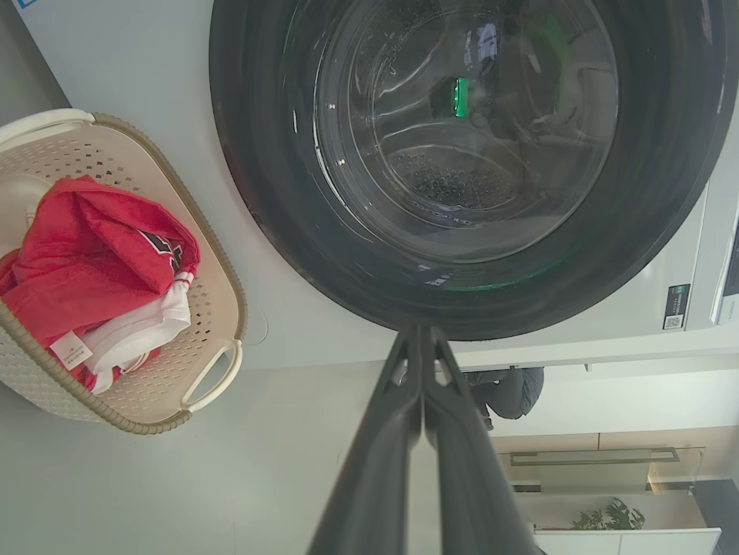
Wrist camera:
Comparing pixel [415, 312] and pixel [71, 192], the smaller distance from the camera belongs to pixel [71, 192].
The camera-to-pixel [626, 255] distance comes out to 36.5 cm.
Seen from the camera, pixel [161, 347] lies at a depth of 49.9 cm.
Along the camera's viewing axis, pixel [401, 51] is 39.7 cm out.
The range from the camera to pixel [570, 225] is 39.2 cm.
